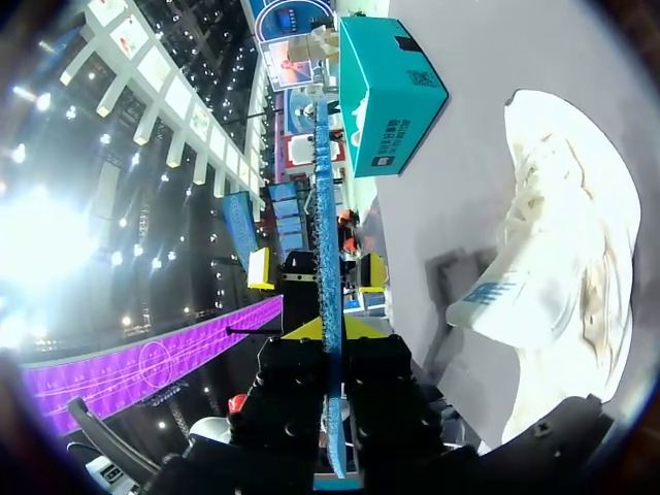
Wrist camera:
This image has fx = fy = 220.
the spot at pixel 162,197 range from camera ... 4.51 meters
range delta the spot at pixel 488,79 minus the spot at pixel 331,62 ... -3.12 meters
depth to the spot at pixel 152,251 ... 4.12 meters
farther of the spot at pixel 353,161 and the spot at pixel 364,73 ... the spot at pixel 353,161
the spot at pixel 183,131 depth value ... 4.77 meters
